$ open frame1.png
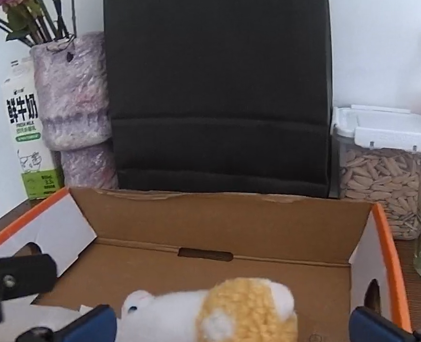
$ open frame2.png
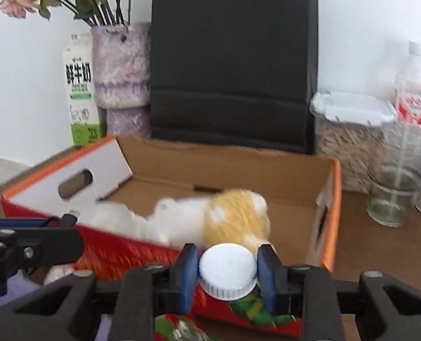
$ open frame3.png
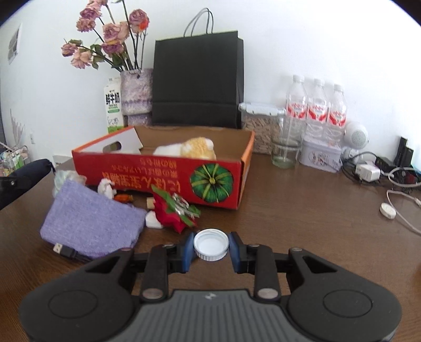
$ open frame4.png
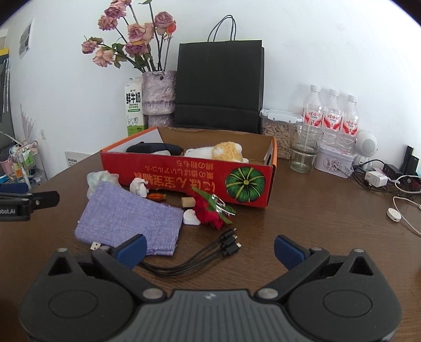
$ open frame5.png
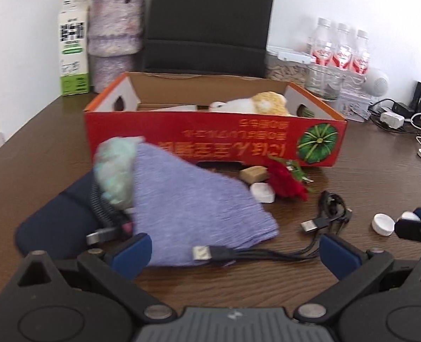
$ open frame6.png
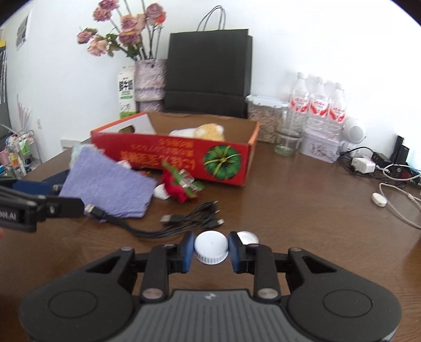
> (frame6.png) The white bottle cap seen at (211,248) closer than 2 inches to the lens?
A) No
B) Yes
A) No
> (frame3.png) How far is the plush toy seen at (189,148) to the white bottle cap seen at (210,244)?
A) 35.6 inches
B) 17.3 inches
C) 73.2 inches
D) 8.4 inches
D) 8.4 inches
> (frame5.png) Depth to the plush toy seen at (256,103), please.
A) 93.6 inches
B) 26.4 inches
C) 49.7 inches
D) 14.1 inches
D) 14.1 inches
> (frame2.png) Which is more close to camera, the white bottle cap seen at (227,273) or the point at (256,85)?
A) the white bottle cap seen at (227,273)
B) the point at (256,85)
A) the white bottle cap seen at (227,273)
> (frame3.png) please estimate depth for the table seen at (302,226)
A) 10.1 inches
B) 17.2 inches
A) 10.1 inches
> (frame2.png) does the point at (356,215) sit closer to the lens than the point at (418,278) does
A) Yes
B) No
B) No
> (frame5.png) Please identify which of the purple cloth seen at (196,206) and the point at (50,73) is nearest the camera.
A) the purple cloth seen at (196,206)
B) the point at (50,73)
A) the purple cloth seen at (196,206)
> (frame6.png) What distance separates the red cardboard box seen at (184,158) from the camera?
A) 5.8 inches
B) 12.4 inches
B) 12.4 inches
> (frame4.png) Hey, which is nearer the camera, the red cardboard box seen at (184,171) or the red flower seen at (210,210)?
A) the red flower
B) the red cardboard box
A) the red flower
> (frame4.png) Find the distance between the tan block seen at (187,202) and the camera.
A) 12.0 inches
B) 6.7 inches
A) 12.0 inches
